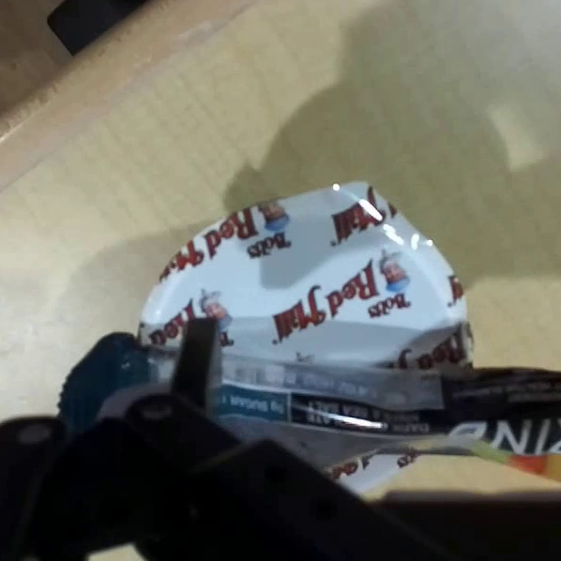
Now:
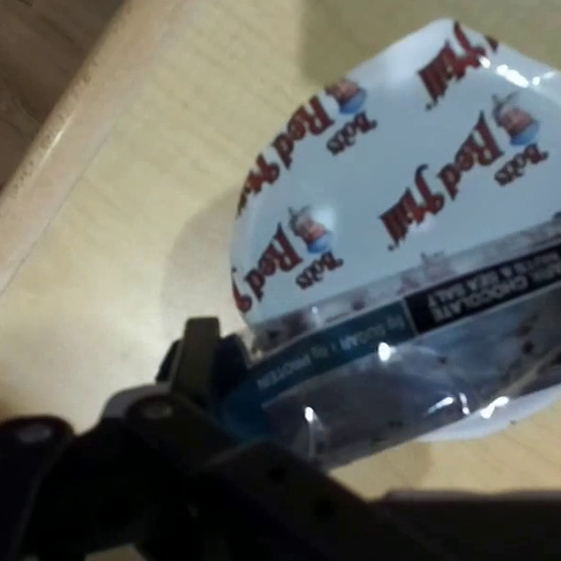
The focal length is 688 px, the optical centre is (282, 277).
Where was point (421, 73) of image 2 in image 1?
[335, 217]
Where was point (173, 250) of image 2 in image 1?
[78, 271]
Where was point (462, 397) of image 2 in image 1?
hidden
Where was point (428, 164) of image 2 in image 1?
[321, 286]
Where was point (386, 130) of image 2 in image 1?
[296, 252]
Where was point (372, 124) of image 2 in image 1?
[287, 244]
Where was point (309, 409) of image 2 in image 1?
hidden
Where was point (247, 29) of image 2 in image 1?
[199, 106]
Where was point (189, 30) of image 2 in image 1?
[148, 90]
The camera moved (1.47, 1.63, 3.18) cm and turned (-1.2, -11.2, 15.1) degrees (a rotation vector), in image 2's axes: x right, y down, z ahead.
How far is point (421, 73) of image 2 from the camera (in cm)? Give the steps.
Same point in image 1: (335, 217)
Lens distortion: small
Without the rotation = (335, 217) rotated by (1.2, 11.2, -15.1) degrees = (452, 170)
Shift in y = 170 - 73 = 97 px
Pixels from centre = 170 - 277 = -107 px
Depth = (focal length × move down - pixels from centre × move ahead) / shift = (688 × 1.63 - (-107) × 3.18) / 97 = (1121.44 - (-340.26)) / 97 = 1461.7 / 97 = 15.1 cm
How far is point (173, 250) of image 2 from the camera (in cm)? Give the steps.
Same point in image 1: (78, 271)
Lens distortion: small
Without the rotation = (78, 271) rotated by (1.2, 11.2, -15.1) degrees = (220, 291)
Shift in x = 220 - 173 = 47 px
Pixels from centre = 220 - 282 = -62 px
Depth = (focal length × move right - pixels from centre × move ahead) / shift = (688 × 1.47 - (-62) × 3.18) / 47 = (1011.36 - (-197.16)) / 47 = 1208.52 / 47 = 25.7 cm
